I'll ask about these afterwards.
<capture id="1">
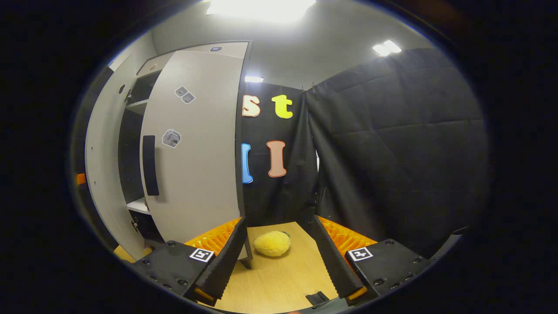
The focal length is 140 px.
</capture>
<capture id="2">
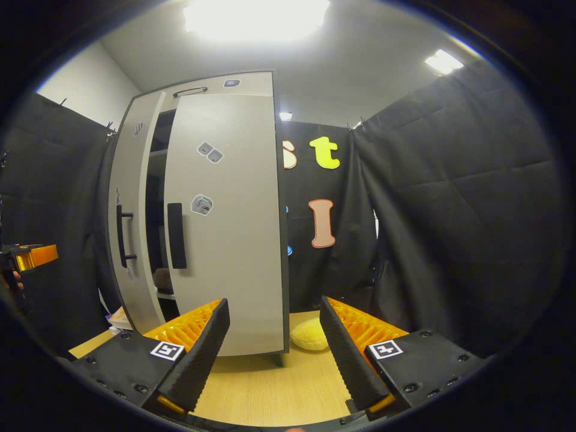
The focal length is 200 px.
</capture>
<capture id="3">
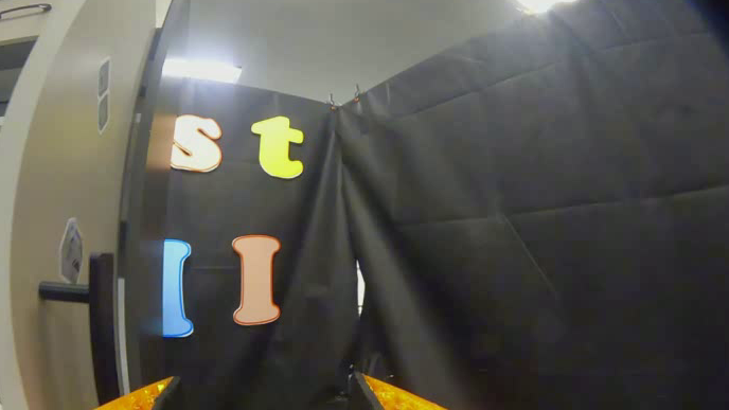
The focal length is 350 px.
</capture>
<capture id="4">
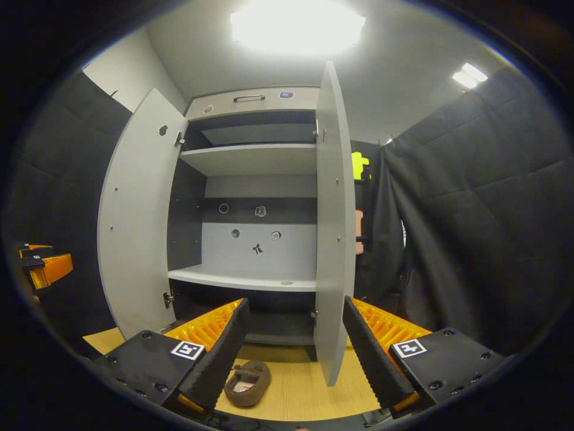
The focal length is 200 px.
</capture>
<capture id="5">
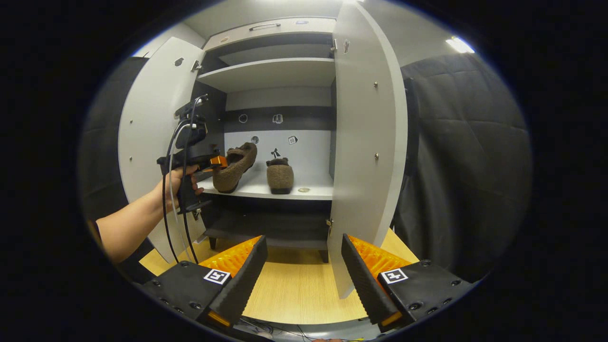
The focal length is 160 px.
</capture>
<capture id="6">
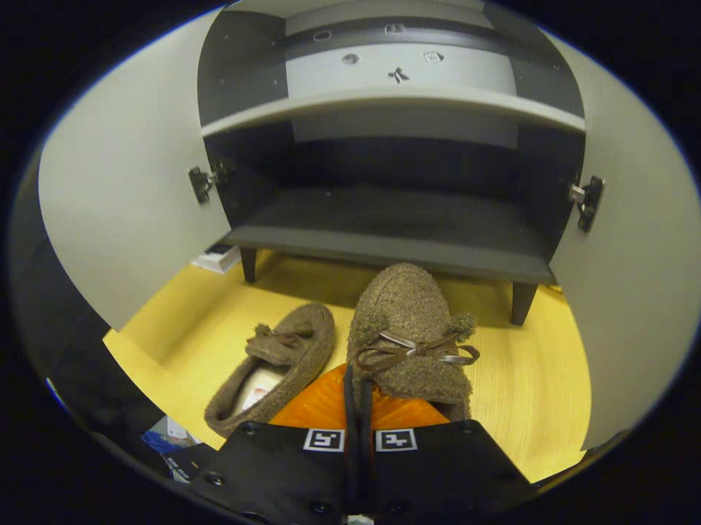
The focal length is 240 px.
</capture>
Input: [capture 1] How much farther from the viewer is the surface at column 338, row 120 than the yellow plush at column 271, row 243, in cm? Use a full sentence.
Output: The front-to-back separation from the yellow plush at column 271, row 243 back to the surface at column 338, row 120 is 40.3 cm.
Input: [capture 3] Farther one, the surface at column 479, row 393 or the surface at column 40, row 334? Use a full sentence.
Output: In terms of distance to the camera, between the surface at column 479, row 393 and the surface at column 40, row 334 the larger belongs to the surface at column 479, row 393.
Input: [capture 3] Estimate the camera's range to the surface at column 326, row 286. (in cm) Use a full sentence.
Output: As far as I can tell, the surface at column 326, row 286 is 114.2 cm from the camera.
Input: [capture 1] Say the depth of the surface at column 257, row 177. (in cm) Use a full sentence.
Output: The depth at the surface at column 257, row 177 is 106.9 cm.
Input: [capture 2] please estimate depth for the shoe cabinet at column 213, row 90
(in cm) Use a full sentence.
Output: The picture puts the shoe cabinet at column 213, row 90 at a depth of 49.3 cm.
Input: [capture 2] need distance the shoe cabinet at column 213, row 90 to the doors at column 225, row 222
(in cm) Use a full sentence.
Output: Going straight from the shoe cabinet at column 213, row 90 to the doors at column 225, row 222 covers 53.1 cm.
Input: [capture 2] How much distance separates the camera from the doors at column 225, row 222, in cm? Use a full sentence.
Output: The camera sees the doors at column 225, row 222 at a depth of 41.1 cm.
